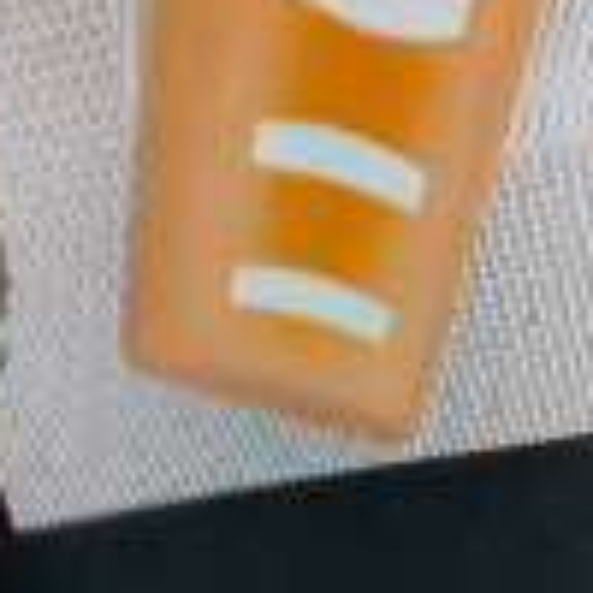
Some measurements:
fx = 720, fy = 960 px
[request] Verify: the surface at 133,14 has smaller depth from the camera than the surface at 447,109.
[reply] No
[request] When you look at this photo, can you tell me which of the two, the surface at 204,157 or the surface at 115,62, is positioned farther away from the camera that took it?
[reply] The surface at 115,62, it's more distant.
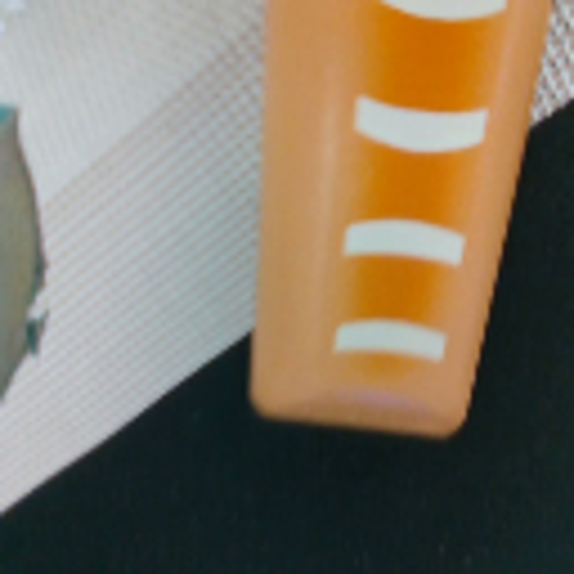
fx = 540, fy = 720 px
[request] Verify: the surface at 78,181 has smaller depth from the camera than the surface at 159,450.
[reply] Yes
